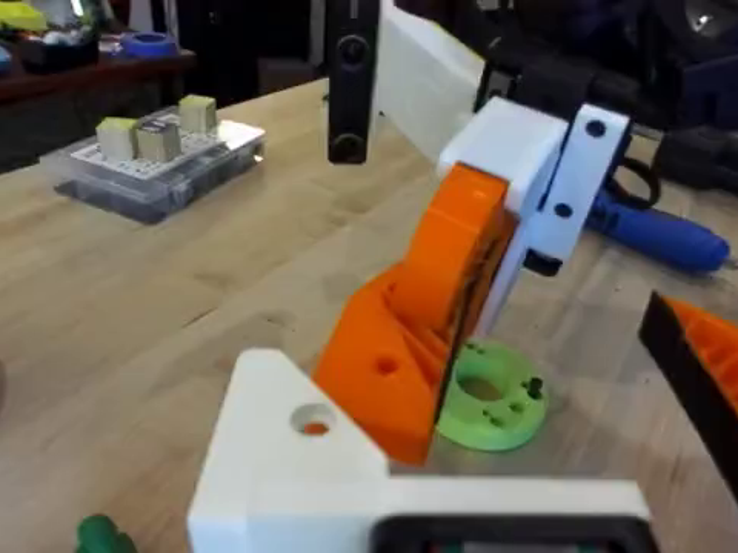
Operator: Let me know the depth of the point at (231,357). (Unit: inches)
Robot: About 15.6 inches from the camera.
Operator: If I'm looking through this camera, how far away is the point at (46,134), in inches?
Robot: It's about 91.3 inches away.
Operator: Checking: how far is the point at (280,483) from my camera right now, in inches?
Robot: 3.6 inches or so.
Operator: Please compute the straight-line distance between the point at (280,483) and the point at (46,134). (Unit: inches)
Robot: Roughly 104.2 inches in a straight line.
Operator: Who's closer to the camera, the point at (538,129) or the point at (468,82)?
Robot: That's the point at (538,129).
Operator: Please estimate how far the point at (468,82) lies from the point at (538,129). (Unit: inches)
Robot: The distance is about 2.7 inches.
